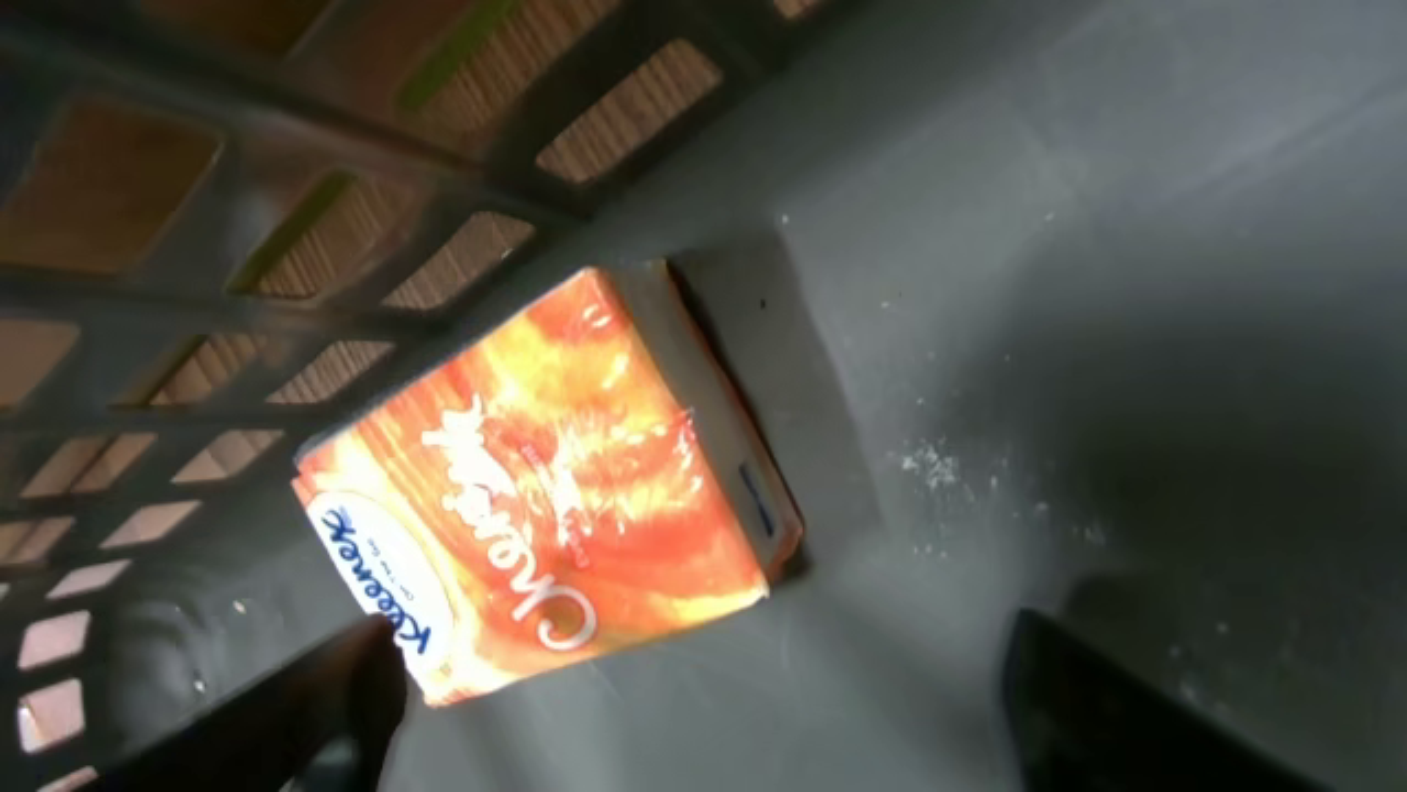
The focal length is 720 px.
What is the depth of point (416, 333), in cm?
12.8
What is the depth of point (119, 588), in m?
0.188
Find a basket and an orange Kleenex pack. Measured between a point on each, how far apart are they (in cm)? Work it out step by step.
Basket: at (1144, 262), depth ≈ 9.4 cm
Orange Kleenex pack: at (541, 485), depth ≈ 9.6 cm
Difference across the image ≈ 8.6 cm
Depth difference = 9.6 - 9.4 = 0.2 cm
Total distance = √(difference across the image² + depth difference²) = √(8.6² + 0.2²) = 8.6 cm
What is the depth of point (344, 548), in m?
0.112
